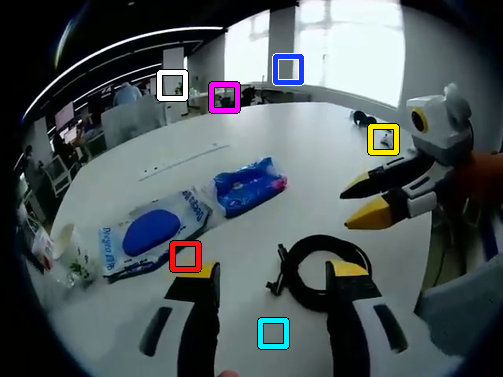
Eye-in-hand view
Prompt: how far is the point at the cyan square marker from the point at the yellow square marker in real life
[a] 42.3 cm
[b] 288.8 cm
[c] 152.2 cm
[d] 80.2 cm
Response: d

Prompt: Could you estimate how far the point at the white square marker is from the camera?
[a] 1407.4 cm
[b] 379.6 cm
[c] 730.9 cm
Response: b

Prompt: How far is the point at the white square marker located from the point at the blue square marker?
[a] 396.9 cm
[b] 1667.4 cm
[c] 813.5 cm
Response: a

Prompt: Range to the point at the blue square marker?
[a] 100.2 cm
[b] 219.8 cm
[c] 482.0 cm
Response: b

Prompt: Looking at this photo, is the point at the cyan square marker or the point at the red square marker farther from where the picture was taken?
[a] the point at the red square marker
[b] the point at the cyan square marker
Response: a

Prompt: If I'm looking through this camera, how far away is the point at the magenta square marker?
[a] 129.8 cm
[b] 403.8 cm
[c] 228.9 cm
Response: c

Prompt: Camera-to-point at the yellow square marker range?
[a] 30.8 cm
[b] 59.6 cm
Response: b

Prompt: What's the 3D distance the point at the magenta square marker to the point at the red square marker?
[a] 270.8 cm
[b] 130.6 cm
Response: a

